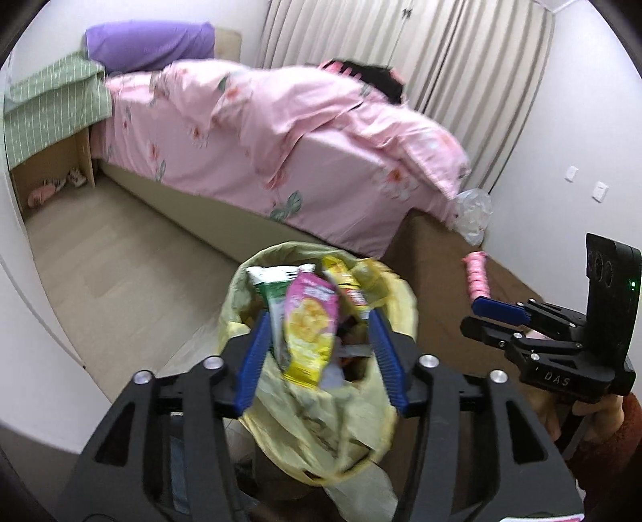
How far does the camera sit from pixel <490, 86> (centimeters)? 134.7
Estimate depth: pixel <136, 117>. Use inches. 28.5
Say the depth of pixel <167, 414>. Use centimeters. 6.1
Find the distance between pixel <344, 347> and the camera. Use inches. 11.3
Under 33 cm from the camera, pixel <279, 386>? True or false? true
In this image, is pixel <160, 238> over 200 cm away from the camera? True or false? false
